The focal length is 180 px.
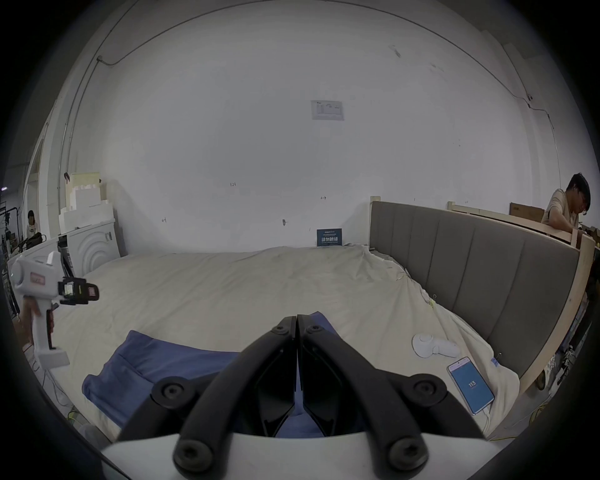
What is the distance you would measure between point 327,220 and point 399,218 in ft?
1.775

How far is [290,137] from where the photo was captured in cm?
105.5

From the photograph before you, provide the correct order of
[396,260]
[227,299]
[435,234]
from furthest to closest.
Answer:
[396,260], [227,299], [435,234]

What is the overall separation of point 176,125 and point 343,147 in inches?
50.67

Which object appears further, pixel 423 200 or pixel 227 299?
pixel 423 200

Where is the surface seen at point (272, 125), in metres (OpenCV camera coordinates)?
(-0.184, -0.772, 1.027)

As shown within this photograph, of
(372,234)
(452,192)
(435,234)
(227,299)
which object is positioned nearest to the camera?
(435,234)

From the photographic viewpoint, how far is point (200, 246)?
1203 mm

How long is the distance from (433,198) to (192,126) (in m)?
1.978

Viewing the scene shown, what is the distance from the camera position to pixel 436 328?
13.95 inches

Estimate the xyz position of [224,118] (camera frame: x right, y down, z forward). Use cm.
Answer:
(-53.2, -86.1, 98.9)

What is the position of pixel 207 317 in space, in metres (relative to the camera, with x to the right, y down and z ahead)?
(-0.296, 0.244, 0.481)

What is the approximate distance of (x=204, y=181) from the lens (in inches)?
43.15

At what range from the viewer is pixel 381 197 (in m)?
1.175

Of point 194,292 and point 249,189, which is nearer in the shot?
point 194,292

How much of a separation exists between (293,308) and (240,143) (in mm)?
1081

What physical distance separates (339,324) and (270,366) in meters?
0.442

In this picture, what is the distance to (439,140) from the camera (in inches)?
41.50

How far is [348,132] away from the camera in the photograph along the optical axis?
1055mm

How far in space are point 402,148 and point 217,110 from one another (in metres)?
1.393

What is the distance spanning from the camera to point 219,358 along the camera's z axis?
33.4cm

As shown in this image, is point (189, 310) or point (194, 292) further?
point (194, 292)

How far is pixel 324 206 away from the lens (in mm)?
1178
